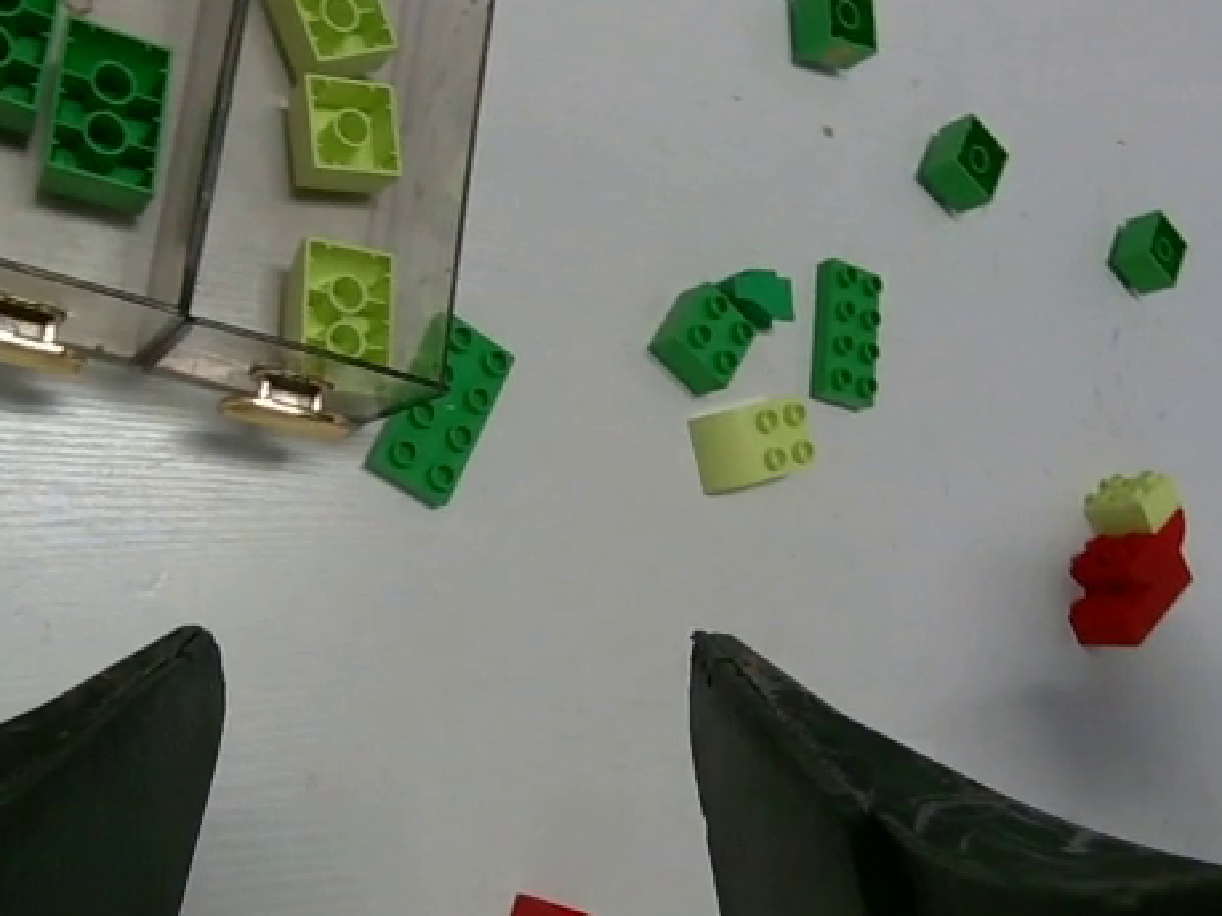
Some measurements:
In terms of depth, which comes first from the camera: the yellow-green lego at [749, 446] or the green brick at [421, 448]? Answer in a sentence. The green brick is closer.
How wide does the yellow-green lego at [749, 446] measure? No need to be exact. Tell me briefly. About 0.03 metres across.
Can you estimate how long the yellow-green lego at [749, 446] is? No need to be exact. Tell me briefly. Around 0.05 metres long.
